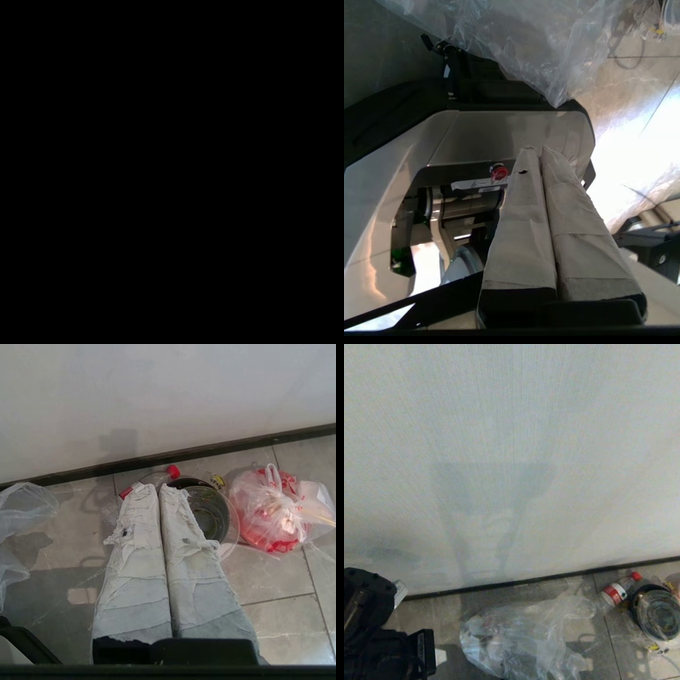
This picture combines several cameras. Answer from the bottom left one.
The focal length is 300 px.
To pick up the pink-red plastic bag @ x=279, y=514, how wide is it across?
A: 1146 mm
B: 346 mm
C: 630 mm
D: 190 mm
=> D
I'd like the distance from the camera to the pink-red plastic bag @ x=279, y=514.
A: 94 mm
B: 176 mm
C: 327 mm
D: 609 mm
=> D
